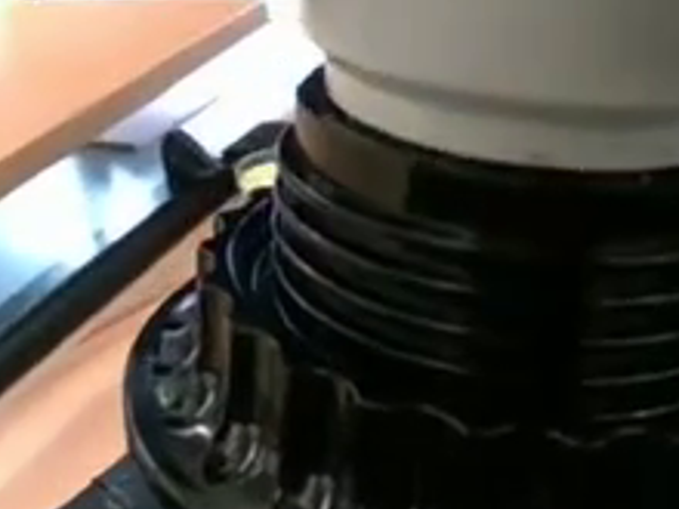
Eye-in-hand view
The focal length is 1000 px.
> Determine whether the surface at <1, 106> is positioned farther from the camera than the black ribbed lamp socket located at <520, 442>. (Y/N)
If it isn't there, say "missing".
Y
